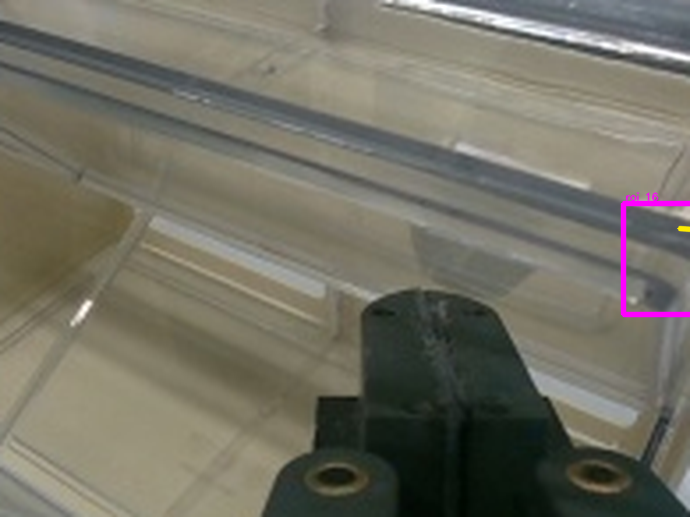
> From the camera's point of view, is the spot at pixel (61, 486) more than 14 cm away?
Yes.
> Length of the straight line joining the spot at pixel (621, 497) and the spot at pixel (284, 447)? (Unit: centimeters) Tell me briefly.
Estimated: 21.5 cm.
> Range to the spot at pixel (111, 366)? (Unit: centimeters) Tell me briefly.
About 30.8 cm from the camera.
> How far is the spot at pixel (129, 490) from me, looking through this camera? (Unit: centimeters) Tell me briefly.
Maybe 26.2 cm.
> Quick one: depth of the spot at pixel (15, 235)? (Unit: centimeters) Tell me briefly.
Maybe 32.3 cm.
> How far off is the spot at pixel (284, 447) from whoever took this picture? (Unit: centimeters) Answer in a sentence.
The camera is 27.3 cm from the spot at pixel (284, 447).
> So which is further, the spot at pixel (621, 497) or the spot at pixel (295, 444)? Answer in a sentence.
The spot at pixel (295, 444) is more distant.
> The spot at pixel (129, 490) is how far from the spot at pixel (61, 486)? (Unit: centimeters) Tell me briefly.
Roughly 2.5 cm in a straight line.
